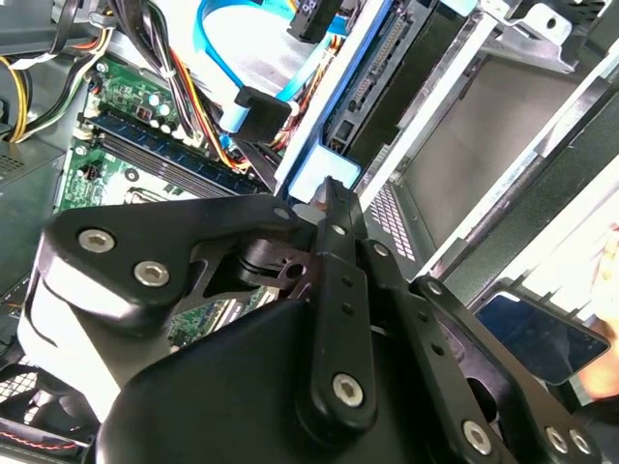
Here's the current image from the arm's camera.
I'd like the distance from the camera to point (538, 284). Answer in cm. Reply in plain English.
Measured from the camera, point (538, 284) is 38.0cm away.
Determine whether point (595, 412) is positioned at a distance of less than 23cm from the camera. (yes/no)
no
What's the camera's distance to point (425, 108), in cm? Reply in plain English.
From where the picture was taken, point (425, 108) is about 15.3cm away.
ok so point (71, 295) and point (256, 239), which one is further away from the camera in this shot
Reply in plain English.
Between point (71, 295) and point (256, 239), the more distant from the lens is point (256, 239).
camera to point (477, 446) distance pls
Answer in cm. Reply in plain English.
In camera coordinates, point (477, 446) has a depth of 6.3cm.
